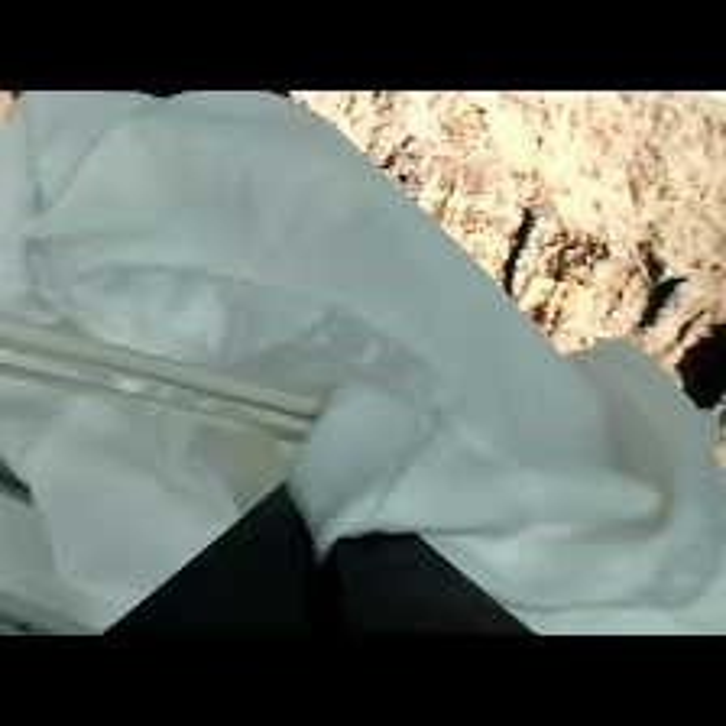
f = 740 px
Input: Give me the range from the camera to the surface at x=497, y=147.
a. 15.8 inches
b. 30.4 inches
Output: a
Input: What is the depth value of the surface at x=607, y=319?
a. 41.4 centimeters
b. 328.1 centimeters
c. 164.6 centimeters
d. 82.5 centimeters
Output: a
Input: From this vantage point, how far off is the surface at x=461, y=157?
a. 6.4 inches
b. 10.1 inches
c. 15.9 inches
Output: c
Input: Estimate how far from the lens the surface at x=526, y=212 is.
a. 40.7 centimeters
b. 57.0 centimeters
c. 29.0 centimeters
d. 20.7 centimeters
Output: a
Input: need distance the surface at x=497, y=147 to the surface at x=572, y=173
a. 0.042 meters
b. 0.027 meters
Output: a
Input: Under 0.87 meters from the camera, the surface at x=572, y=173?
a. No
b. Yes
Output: b
